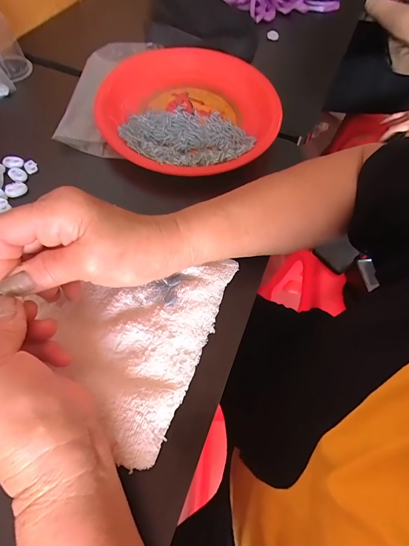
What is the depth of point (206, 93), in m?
0.38
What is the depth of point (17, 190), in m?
0.34
